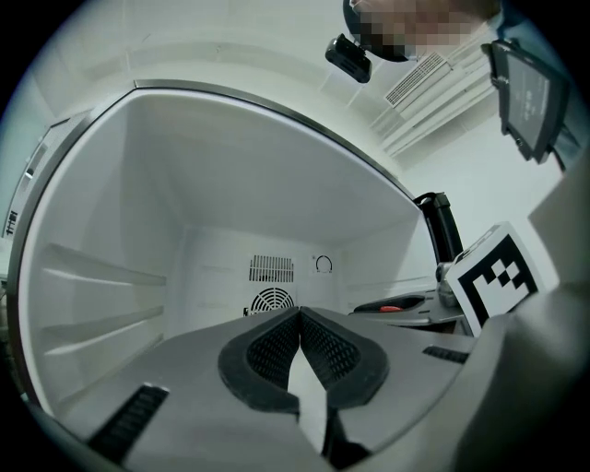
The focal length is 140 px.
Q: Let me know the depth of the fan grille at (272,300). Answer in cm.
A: Relative to the camera, the fan grille at (272,300) sits at a depth of 23.6 cm.
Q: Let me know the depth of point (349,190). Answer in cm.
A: Relative to the camera, point (349,190) sits at a depth of 15.0 cm.
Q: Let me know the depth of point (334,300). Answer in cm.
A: Relative to the camera, point (334,300) sits at a depth of 29.8 cm.
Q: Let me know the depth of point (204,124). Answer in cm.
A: Relative to the camera, point (204,124) sits at a depth of 7.5 cm.
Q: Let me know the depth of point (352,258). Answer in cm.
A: Relative to the camera, point (352,258) sits at a depth of 30.9 cm.
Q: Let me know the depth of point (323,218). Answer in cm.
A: Relative to the camera, point (323,218) sits at a depth of 20.9 cm.
